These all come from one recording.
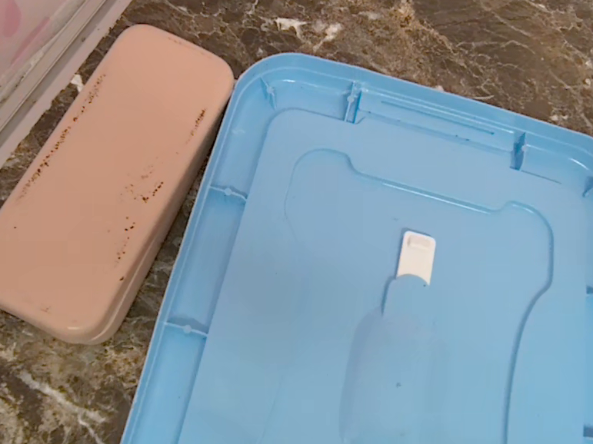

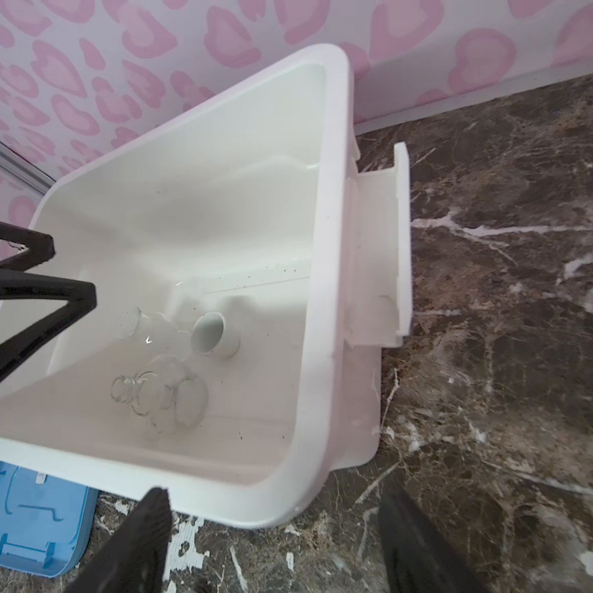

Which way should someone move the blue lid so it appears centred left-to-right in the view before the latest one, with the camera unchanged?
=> left
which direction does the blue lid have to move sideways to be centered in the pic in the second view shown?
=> right
